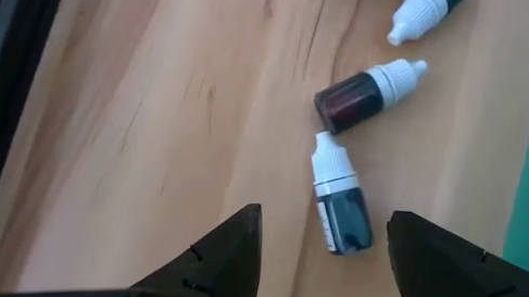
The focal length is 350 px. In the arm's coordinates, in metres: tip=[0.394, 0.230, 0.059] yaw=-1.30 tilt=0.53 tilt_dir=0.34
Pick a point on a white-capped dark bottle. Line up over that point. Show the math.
White-capped dark bottle: pixel (340, 206)
Going straight down, the gripper lands at: (327, 222)
Offset right in the image ≈ 0.006 m
Offset up in the image ≈ 0.007 m
Image right, in the arm's axes = (cos(yaw), sin(yaw)) = (cos(-1.30), sin(-1.30)) = (0.267, -0.964)
Image up, in the arm's axes = (-sin(yaw), cos(yaw)) = (0.964, 0.267)
Move = offset right × image right + offset up × image up = 0.006 × (0.267, -0.964) + 0.007 × (0.964, 0.267) = (0.008, -0.004) m
Target = tip + move = (0.394, 0.230) + (0.008, -0.004) = (0.402, 0.226) m
Length of the move = √(0.008² + (-0.004)²) = 0.009 m
Already lined up (within 0.02 m)? 0.009 < 0.02, so yes
